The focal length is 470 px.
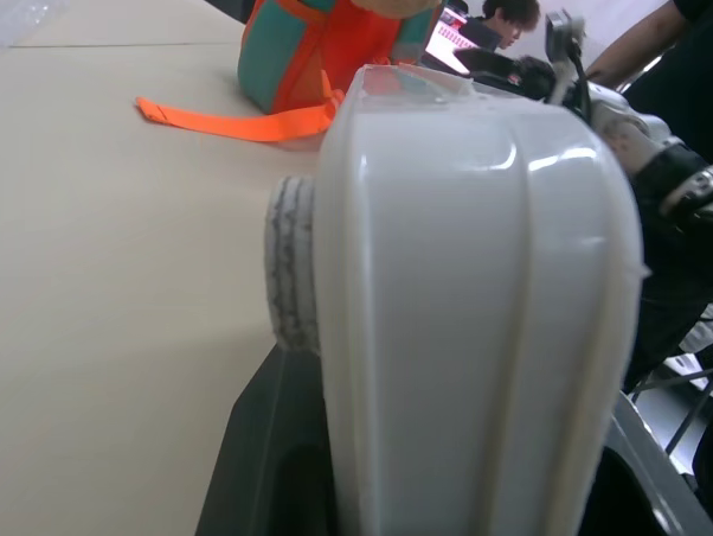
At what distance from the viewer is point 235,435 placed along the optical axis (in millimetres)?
62

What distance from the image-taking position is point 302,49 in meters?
0.405

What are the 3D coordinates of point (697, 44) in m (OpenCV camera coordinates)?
(0.631, -0.415, 0.856)

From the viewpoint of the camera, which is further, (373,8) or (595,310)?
(373,8)

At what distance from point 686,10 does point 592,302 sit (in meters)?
1.202

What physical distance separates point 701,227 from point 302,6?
1.218 feet

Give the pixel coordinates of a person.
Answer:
(508,6)

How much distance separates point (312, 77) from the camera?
0.415 meters

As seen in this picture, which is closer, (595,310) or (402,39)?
(595,310)

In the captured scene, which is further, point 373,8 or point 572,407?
point 373,8

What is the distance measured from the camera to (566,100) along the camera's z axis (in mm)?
383

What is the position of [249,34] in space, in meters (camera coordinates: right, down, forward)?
(-0.100, -0.217, 0.431)

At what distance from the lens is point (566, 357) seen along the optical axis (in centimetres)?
6.1

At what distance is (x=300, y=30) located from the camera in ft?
1.311

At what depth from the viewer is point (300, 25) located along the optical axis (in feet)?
1.306

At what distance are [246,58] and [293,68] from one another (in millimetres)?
55

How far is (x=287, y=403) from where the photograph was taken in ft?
0.212

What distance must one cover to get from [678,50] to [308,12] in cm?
85.4
